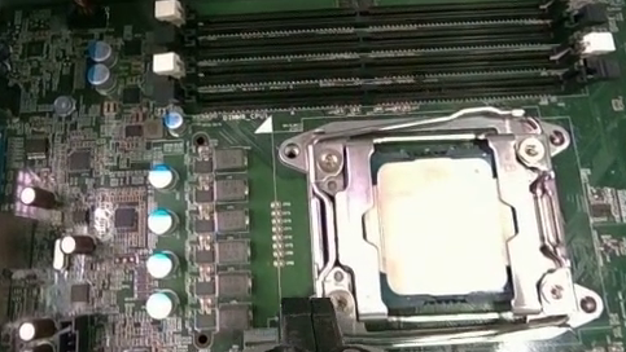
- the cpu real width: 0.044 m
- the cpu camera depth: 0.167 m
